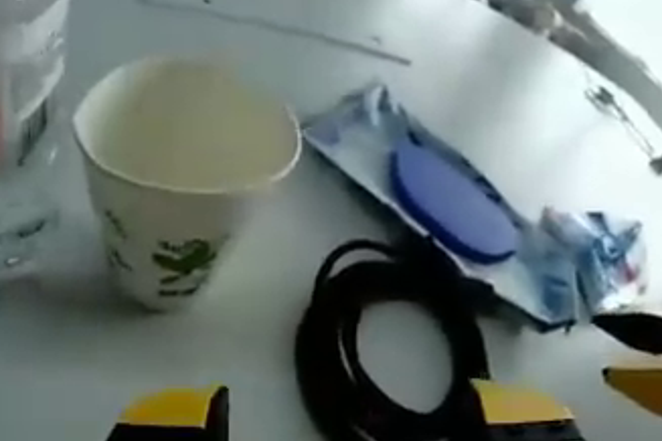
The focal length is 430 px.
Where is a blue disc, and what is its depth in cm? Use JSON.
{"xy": [444, 195], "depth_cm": 28.3}
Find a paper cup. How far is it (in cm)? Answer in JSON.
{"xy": [181, 174], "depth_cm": 16.8}
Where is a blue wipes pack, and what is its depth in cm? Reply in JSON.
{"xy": [596, 259], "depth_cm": 29.1}
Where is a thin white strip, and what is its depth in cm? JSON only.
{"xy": [272, 27], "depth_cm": 38.3}
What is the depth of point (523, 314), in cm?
23.2
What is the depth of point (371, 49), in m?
0.443
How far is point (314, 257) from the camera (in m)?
0.219
